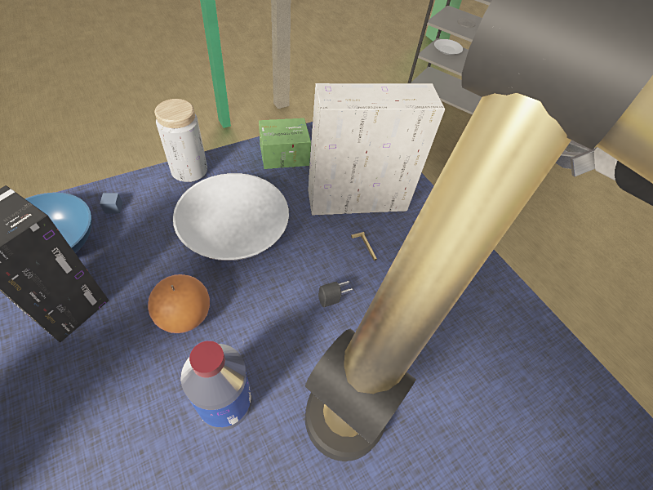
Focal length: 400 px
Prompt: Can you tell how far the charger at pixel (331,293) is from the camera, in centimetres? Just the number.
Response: 54.5

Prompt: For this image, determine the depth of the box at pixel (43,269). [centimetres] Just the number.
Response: 43.3

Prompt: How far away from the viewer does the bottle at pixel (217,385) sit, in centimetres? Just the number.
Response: 37.7

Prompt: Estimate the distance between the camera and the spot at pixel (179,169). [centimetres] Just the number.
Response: 66.1

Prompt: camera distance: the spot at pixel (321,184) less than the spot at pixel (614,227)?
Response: Yep.

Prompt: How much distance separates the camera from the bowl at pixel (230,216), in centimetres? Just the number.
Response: 64.9

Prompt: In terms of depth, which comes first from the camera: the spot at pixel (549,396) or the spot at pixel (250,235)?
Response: spot at pixel (549,396)

